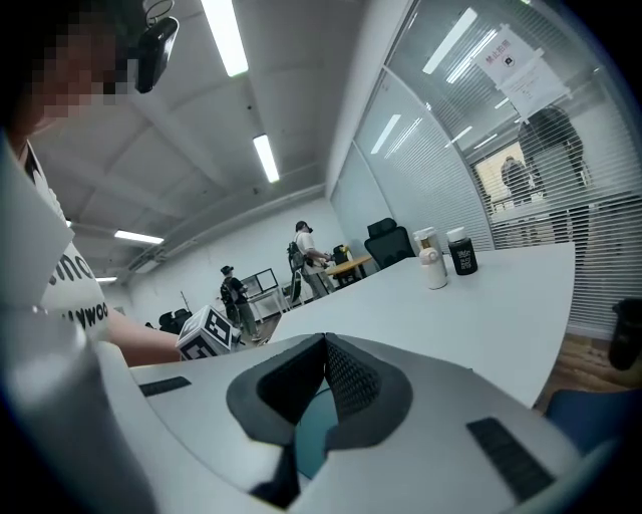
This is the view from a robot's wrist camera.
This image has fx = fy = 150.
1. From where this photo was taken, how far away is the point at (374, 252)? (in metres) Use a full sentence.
The point at (374, 252) appears at a camera distance of 1.6 m.
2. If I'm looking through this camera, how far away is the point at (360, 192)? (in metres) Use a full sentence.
In camera coordinates, the point at (360, 192) has a depth of 2.3 m.
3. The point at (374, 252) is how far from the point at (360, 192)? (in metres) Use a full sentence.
The real-world distance between the point at (360, 192) and the point at (374, 252) is approximately 1.2 m.
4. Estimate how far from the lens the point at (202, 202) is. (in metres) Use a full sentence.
In camera coordinates, the point at (202, 202) has a depth of 3.3 m.
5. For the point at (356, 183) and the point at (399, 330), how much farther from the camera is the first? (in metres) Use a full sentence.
Compared with the point at (399, 330), the point at (356, 183) is farther from the lens by 1.9 m.
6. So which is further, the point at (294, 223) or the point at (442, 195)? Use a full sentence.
Seen from the camera, of the point at (294, 223) and the point at (442, 195) the further one is the point at (294, 223).
